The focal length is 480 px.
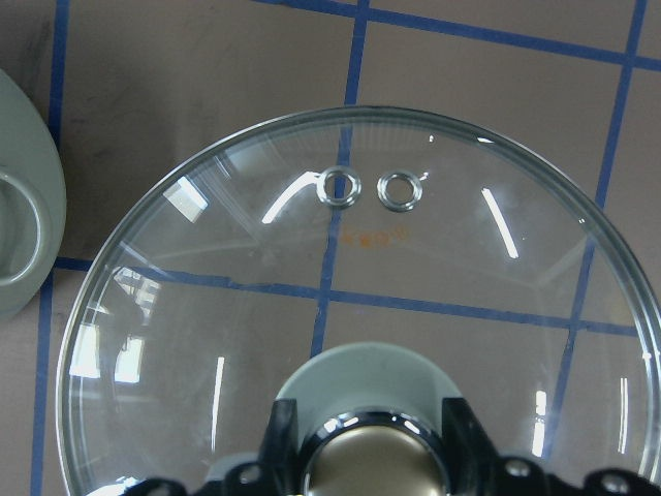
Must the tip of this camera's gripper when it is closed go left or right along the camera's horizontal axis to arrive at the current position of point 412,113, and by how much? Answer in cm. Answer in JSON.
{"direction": "right", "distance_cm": 1.9}

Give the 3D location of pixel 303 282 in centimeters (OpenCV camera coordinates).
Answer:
(-2.8, 3.2, 39.8)

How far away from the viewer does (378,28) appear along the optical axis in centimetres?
39.1

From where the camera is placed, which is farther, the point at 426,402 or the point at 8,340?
the point at 8,340

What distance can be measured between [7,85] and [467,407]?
1.217ft

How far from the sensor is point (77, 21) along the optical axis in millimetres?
376

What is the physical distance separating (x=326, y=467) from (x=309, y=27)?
35.0 centimetres

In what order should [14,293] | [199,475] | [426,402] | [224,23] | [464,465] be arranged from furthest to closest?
1. [224,23]
2. [14,293]
3. [199,475]
4. [426,402]
5. [464,465]

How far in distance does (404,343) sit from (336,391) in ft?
0.906

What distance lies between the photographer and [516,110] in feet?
1.340

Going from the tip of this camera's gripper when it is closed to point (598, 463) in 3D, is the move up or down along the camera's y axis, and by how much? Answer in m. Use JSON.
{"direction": "down", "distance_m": 0.128}

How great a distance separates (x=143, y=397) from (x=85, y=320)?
0.054m

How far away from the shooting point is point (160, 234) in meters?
0.201

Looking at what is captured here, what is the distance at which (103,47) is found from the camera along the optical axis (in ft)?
1.246

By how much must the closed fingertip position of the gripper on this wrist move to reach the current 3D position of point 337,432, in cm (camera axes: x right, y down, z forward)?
(-1.1, -0.8, -2.6)

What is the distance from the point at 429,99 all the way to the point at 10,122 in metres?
0.310

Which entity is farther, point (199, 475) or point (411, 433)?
point (199, 475)

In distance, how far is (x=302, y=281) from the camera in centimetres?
39.6

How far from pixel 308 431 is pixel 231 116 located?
0.310 m

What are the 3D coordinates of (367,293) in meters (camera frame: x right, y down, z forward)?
(0.027, 0.043, 0.417)

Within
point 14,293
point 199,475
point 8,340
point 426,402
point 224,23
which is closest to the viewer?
point 426,402

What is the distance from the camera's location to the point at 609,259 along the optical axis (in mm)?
195

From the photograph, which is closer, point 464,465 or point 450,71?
point 464,465

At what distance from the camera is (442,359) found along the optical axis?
405mm

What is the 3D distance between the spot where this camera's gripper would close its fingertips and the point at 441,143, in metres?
0.115

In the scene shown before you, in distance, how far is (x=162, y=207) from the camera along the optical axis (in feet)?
0.634

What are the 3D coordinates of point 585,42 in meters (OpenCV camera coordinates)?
(0.211, -0.171, 0.403)
